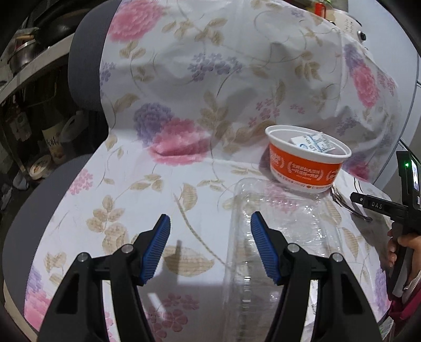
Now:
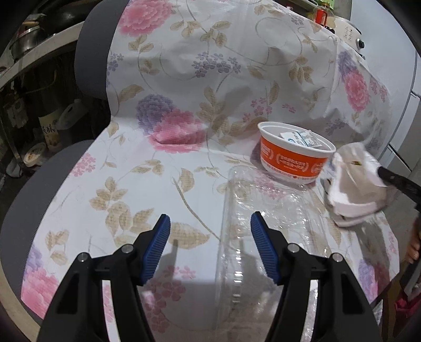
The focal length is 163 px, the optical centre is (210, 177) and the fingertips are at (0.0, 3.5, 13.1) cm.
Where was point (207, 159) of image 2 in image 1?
[212, 170]
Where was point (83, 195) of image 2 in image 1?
[80, 215]
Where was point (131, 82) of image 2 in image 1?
[126, 91]
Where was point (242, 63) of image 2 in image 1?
[243, 62]
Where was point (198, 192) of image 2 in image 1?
[202, 210]
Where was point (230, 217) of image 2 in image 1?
[237, 238]
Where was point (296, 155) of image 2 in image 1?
[309, 162]
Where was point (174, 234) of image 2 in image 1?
[174, 259]
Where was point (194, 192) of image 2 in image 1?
[197, 210]
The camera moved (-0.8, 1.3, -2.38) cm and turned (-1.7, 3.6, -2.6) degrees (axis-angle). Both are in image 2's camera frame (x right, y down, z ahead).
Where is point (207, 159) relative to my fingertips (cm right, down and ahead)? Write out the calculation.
Same point in image 1: (212, 170)
Lens distortion: small
Corrected for the turn = (212, 170) rotated by (1.7, -3.6, 2.6) degrees = (202, 165)
Parallax in y = 165 - 159 = 6 px, too small to triangulate
Depth by eye ≈ 27.7 cm
Right of the camera = (x - centre x) * depth / focal length = (207 - 210) * 27.7 / 163 = -0.5 cm
Down from the camera = (y - centre y) * depth / focal length = (159 - 177) * 27.7 / 163 = -3.1 cm
From the fingertips = (right, down, depth) - fingertips = (-0.5, -3.1, 27.7) - (0.0, 3.5, 13.1) = (-0.5, -6.6, 14.6) cm
Is that point where the fingertips would close? no
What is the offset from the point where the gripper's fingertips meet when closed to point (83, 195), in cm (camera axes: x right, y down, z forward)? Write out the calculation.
Same point in image 1: (80, 215)
Lens distortion: too large to triangulate
Depth by eye ≈ 17.3 cm
Right of the camera ≈ -17.4 cm
Down from the camera ≈ 2.4 cm
From the fingertips = (right, down, depth) - fingertips = (-17.4, 2.4, 17.3) - (0.0, 3.5, 13.1) = (-17.4, -1.1, 4.2) cm
Is that point where the fingertips would close? no
